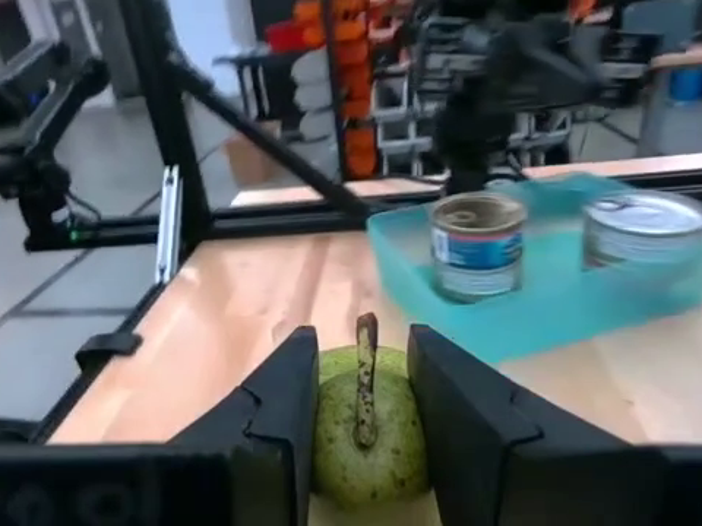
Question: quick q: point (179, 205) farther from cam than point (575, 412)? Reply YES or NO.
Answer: YES

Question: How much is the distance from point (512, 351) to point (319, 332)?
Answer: ~16.4 centimeters

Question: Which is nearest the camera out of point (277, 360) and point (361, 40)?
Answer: Point (277, 360)

